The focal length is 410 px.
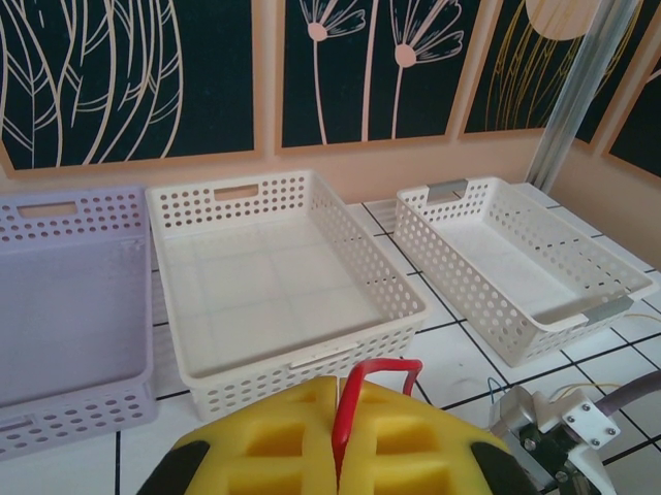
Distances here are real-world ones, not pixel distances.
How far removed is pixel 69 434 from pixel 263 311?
0.227 meters

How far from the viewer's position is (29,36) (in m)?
0.440

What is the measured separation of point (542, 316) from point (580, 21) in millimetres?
533

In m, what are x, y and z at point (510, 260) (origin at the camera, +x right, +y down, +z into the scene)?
(0.286, 0.017, 0.639)

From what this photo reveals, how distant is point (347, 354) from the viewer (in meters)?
0.409

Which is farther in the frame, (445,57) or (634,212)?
(634,212)

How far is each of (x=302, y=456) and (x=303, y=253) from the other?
0.543m

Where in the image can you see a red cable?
(348, 402)

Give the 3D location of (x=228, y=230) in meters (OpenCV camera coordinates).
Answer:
(-0.153, -0.030, 0.629)

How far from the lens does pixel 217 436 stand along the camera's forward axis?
0.217ft

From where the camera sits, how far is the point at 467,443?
0.064 meters

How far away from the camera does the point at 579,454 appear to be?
199mm

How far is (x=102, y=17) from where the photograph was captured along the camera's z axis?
0.453 meters

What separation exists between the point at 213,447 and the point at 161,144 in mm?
568

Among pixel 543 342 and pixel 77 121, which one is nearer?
pixel 543 342

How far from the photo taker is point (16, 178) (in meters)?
0.517

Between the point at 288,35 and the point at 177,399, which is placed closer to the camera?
the point at 177,399

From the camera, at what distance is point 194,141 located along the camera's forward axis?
57.5cm
